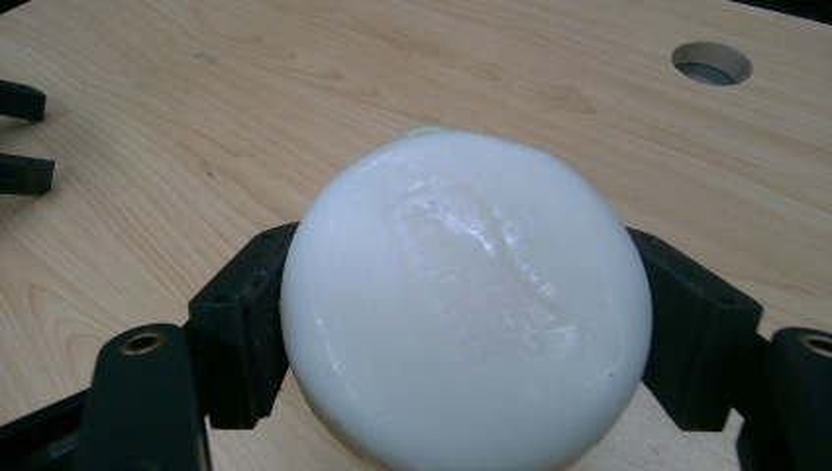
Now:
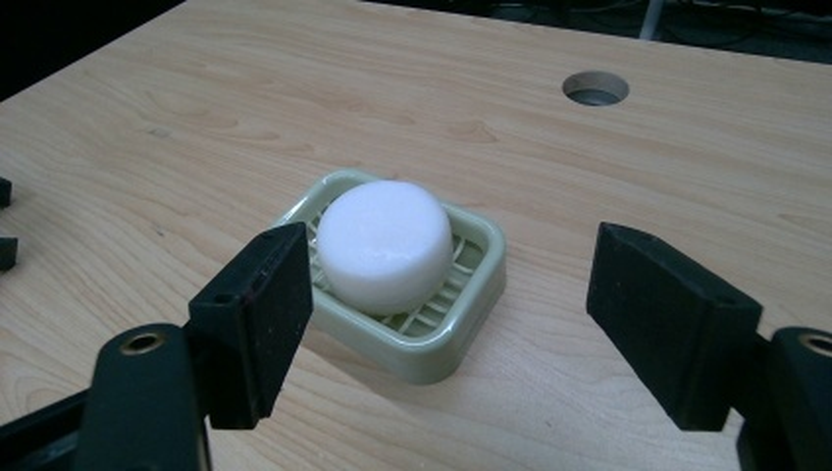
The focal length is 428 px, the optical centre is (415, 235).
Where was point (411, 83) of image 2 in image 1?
[495, 32]
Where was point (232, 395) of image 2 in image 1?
on the gripper
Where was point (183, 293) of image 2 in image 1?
[235, 244]
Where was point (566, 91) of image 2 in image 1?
[674, 62]
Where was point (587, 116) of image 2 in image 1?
[703, 96]
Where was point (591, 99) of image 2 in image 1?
[698, 74]
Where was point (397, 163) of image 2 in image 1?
[479, 125]
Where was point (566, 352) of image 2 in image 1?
hidden
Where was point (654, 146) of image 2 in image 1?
[782, 140]
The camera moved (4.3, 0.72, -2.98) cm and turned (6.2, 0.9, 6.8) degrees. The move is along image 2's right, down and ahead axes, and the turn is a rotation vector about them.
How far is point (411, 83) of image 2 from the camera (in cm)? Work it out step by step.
Same point in image 1: (495, 32)
Lens distortion: small
Without the rotation = (495, 32) rotated by (-6.2, -0.9, -6.8) degrees = (464, 79)
Shift in x = 464 - 411 = 53 px
Pixels from centre = 464 - 415 = 49 px
Depth = (focal length × move right - pixels from centre × move ahead) / shift = (428 × 4.3 - 49 × (-2.98)) / 53 = (1840.4 - (-146.02)) / 53 = 1986.42 / 53 = 37.5 cm
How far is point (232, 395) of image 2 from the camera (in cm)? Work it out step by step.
Same point in image 1: it moves with the camera, so can't triangulate
Depth ≈ 7.0 cm
